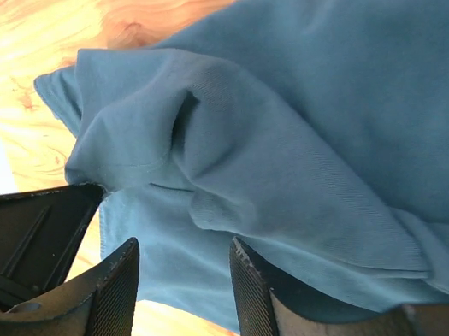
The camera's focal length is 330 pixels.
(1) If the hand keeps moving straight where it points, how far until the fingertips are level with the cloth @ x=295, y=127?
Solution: 26 mm
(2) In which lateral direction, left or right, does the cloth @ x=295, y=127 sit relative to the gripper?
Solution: right
